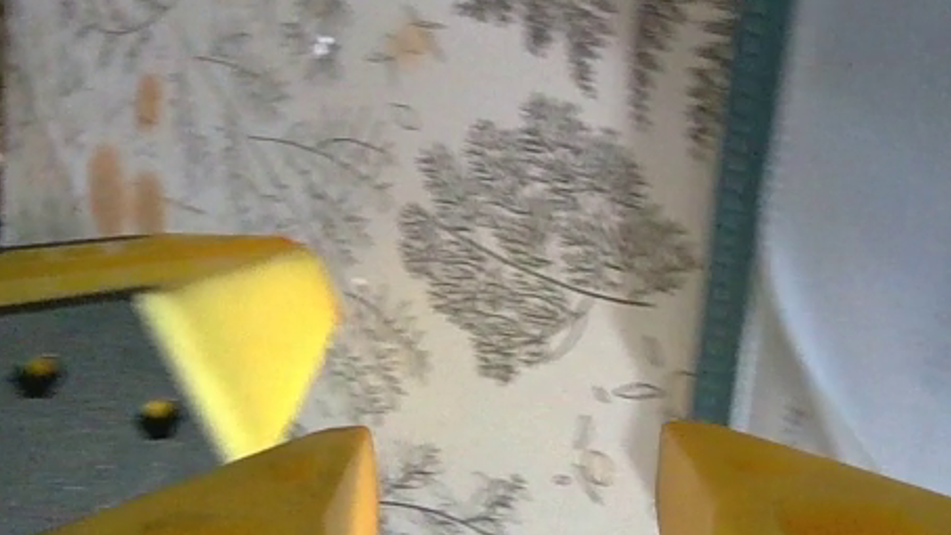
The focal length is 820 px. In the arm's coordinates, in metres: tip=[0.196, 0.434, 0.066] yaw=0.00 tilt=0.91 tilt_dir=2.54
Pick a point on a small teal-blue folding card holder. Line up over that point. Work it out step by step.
Small teal-blue folding card holder: pixel (748, 177)
Spot straight below the gripper: (730, 389)
Offset right in the picture ≈ 0.003 m
Offset up in the picture ≈ 0.032 m
Picture right, in the arm's axes = (cos(yaw), sin(yaw)) = (cos(0.00), sin(0.00)) = (1.000, 0.000)
Picture up, in the arm's axes = (-sin(yaw), cos(yaw)) = (0.000, 1.000)
Move = offset right × picture right + offset up × picture up = 0.003 × (1.000, 0.000) + 0.032 × (0.000, 1.000) = (0.003, 0.032) m
Target = tip + move = (0.196, 0.434) + (0.003, 0.032) = (0.199, 0.466) m
Length of the move = √(0.003² + 0.032²) = 0.032 m
Lined up to begin with (within 0.02 m)? 0.032 ≥ 0.02, so no
